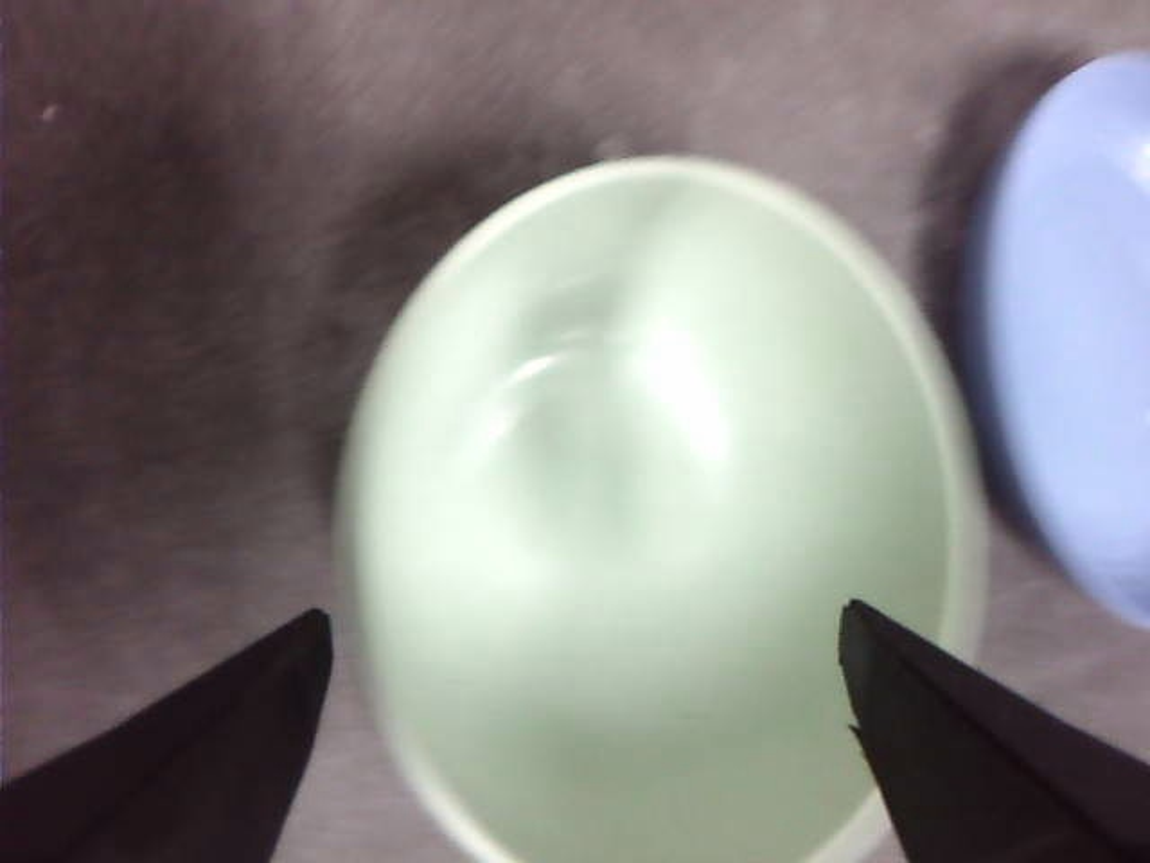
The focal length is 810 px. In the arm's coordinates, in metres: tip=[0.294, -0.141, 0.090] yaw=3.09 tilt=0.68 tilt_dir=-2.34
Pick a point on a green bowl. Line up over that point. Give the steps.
Green bowl: pixel (660, 427)
Going straight down, the gripper lands at: (454, 602)
Error right in the image ≈ 0.054 m
Error up in the image ≈ 0.042 m
Image right, in the arm's axes = (cos(yaw), sin(yaw)) = (cos(3.09), sin(3.09)) = (-0.999, 0.052)
Image up, in the arm's axes = (-sin(yaw), cos(yaw)) = (-0.052, -0.999)
Move = error right * image right + error up * image up = 0.054 * (-0.999, 0.052) + 0.042 * (-0.052, -0.999) = (-0.056, -0.039) m
Target = tip + move = (0.294, -0.141) + (-0.056, -0.039) = (0.238, -0.180) m
Length of the move = sqrt((-0.056)^2 + (-0.039)^2) = 0.068 m
Already lined up (within 0.02 m)? 0.068 >= 0.02, so no
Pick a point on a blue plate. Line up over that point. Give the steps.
Blue plate: pixel (1061, 252)
Going straight down, the gripper lands at: (454, 602)
Error right in the image ≈ 0.213 m
Error up in the image ≈ 0.111 m
Image right, in the arm's axes = (cos(yaw), sin(yaw)) = (cos(3.09), sin(3.09)) = (-0.999, 0.052)
Image up, in the arm's axes = (-sin(yaw), cos(yaw)) = (-0.052, -0.999)
Move = error right * image right + error up * image up = 0.213 * (-0.999, 0.052) + 0.111 * (-0.052, -0.999) = (-0.219, -0.100) m
Target = tip + move = (0.294, -0.141) + (-0.219, -0.100) = (0.075, -0.241) m
Length of the move = sqrt((-0.219)^2 + (-0.100)^2) = 0.241 m
Already lined up (within 0.02 m)? 0.241 >= 0.02, so no
